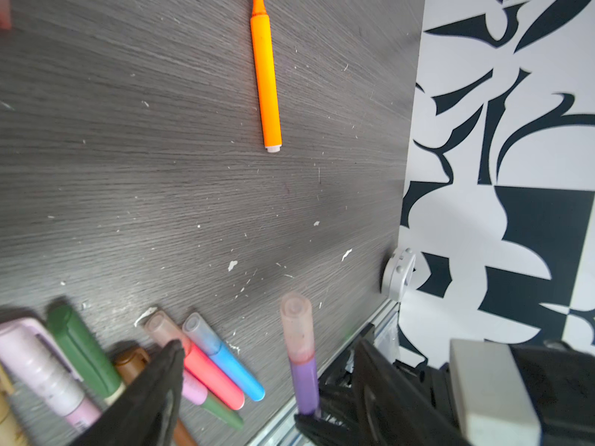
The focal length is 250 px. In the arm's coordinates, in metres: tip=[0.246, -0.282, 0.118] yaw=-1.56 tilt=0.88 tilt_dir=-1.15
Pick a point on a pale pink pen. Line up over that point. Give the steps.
Pale pink pen: pixel (13, 338)
Where the gripper would land: (143, 277)
Error right in the image ≈ -0.062 m
Error up in the image ≈ -0.004 m
Image right, in the arm's axes = (cos(yaw), sin(yaw)) = (cos(-1.56), sin(-1.56)) = (0.011, -1.000)
Image up, in the arm's axes = (-sin(yaw), cos(yaw)) = (1.000, 0.011)
Move = error right × image right + error up × image up = -0.062 × (0.011, -1.000) + (-0.004) × (1.000, 0.011) = (-0.005, 0.062) m
New position = tip + move = (0.246, -0.282) + (-0.005, 0.062) = (0.241, -0.220) m
Length of the move = √((-0.005)² + 0.062²) = 0.062 m
Already lined up (within 0.02 m)? 0.062 ≥ 0.02, so no
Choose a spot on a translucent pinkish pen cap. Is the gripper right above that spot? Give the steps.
Translucent pinkish pen cap: pixel (161, 329)
Where the gripper would land: (143, 277)
Error right in the image ≈ 0.005 m
Error up in the image ≈ -0.032 m
Image right, in the arm's axes = (cos(yaw), sin(yaw)) = (cos(-1.56), sin(-1.56)) = (0.011, -1.000)
Image up, in the arm's axes = (-sin(yaw), cos(yaw)) = (1.000, 0.011)
Move = error right × image right + error up × image up = 0.005 × (0.011, -1.000) + (-0.032) × (1.000, 0.011) = (-0.032, -0.005) m
New position = tip + move = (0.246, -0.282) + (-0.032, -0.005) = (0.214, -0.287) m
Length of the move = √((-0.032)² + (-0.005)²) = 0.032 m
Lined up (within 0.02 m)? 0.032 ≥ 0.02, so no
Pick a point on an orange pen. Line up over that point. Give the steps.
Orange pen: pixel (261, 19)
Where the gripper would land: (143, 277)
Error right in the image ≈ 0.094 m
Error up in the image ≈ 0.173 m
Image right, in the arm's axes = (cos(yaw), sin(yaw)) = (cos(-1.56), sin(-1.56)) = (0.011, -1.000)
Image up, in the arm's axes = (-sin(yaw), cos(yaw)) = (1.000, 0.011)
Move = error right × image right + error up × image up = 0.094 × (0.011, -1.000) + 0.173 × (1.000, 0.011) = (0.174, -0.092) m
New position = tip + move = (0.246, -0.282) + (0.174, -0.092) = (0.420, -0.374) m
Length of the move = √(0.174² + (-0.092)²) = 0.197 m
Already lined up (within 0.02 m)? 0.197 ≥ 0.02, so no
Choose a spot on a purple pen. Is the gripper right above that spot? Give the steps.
Purple pen: pixel (305, 389)
Where the gripper would land: (143, 277)
Error right in the image ≈ 0.050 m
Error up in the image ≈ -0.056 m
Image right, in the arm's axes = (cos(yaw), sin(yaw)) = (cos(-1.56), sin(-1.56)) = (0.011, -1.000)
Image up, in the arm's axes = (-sin(yaw), cos(yaw)) = (1.000, 0.011)
Move = error right × image right + error up × image up = 0.050 × (0.011, -1.000) + (-0.056) × (1.000, 0.011) = (-0.055, -0.051) m
New position = tip + move = (0.246, -0.282) + (-0.055, -0.051) = (0.191, -0.333) m
Length of the move = √((-0.055)² + (-0.051)²) = 0.075 m
Lined up (within 0.02 m)? 0.075 ≥ 0.02, so no
